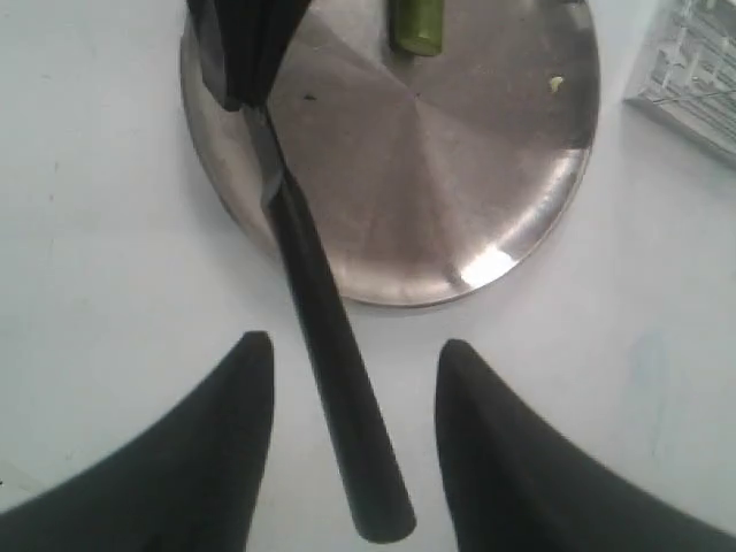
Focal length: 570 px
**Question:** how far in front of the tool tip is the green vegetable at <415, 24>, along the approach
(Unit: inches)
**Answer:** 9.0 in

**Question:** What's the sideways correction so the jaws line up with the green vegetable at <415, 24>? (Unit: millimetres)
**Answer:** 30 mm right

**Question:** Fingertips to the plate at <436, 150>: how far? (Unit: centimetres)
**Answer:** 23.8 cm

